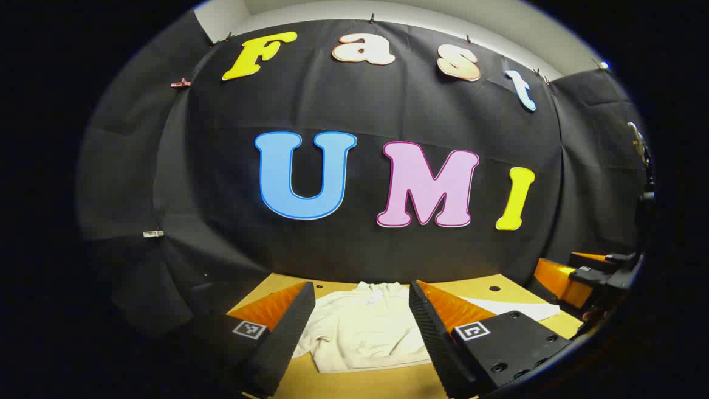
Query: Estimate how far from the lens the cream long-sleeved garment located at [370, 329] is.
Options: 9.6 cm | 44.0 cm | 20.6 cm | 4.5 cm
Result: 44.0 cm
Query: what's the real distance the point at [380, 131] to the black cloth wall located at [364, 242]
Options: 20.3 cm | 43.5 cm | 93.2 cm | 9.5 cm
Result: 43.5 cm
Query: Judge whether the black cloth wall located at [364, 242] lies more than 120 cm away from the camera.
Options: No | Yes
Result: No
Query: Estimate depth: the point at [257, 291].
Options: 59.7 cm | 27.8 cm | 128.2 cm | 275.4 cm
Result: 59.7 cm
